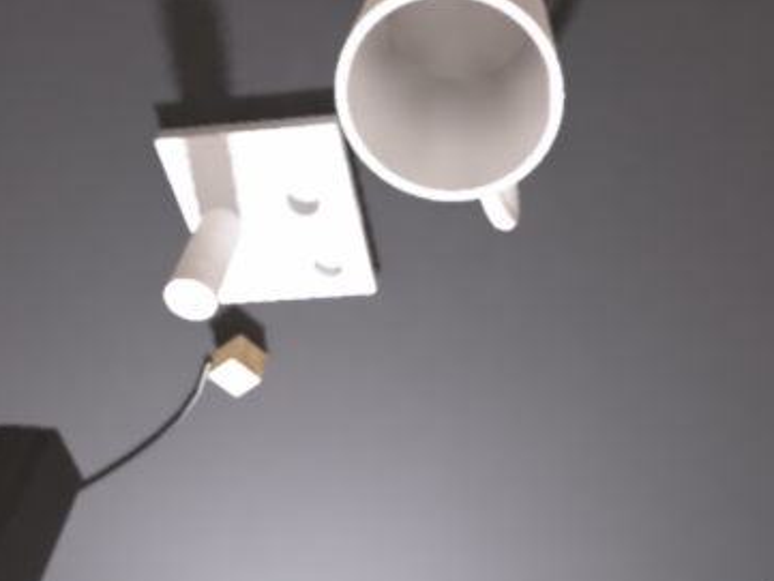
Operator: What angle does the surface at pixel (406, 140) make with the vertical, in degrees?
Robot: roughly 3 deg
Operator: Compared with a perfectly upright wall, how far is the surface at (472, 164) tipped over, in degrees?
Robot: roughly 2 deg
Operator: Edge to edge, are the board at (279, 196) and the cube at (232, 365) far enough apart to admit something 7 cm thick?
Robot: nope
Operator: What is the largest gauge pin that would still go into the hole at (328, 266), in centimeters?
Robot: roughly 2 cm
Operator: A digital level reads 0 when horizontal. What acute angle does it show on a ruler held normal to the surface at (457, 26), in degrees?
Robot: roughly 90 deg
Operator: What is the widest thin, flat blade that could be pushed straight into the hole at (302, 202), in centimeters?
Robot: roughly 2 cm
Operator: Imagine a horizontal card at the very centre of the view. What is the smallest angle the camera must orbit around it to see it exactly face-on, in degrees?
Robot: roughly 39 deg
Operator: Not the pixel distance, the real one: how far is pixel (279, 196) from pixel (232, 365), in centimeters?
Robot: roughly 13 cm
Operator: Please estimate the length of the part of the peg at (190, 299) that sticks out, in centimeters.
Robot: roughly 7 cm
